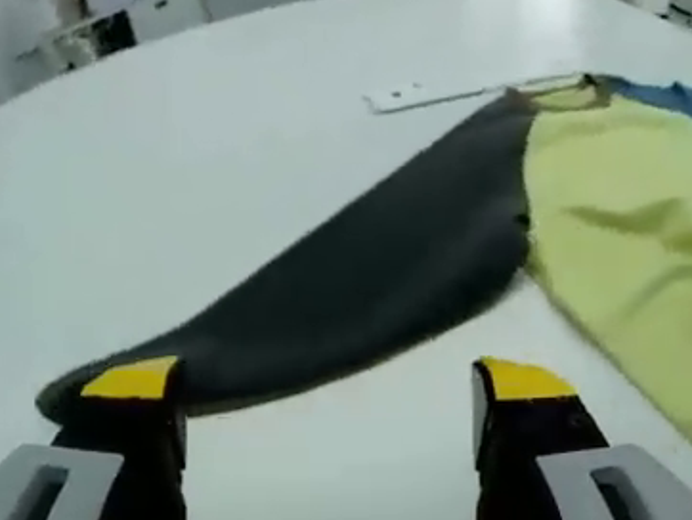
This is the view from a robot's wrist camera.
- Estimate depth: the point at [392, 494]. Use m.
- Maybe 0.162 m.
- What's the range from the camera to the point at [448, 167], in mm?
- The camera is 306 mm from the point at [448, 167].
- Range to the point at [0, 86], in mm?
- The depth is 1670 mm.
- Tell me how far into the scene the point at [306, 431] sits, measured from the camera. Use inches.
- Around 7.4 in.
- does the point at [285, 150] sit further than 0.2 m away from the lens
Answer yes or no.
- Yes.
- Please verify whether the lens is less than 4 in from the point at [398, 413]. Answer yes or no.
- No.
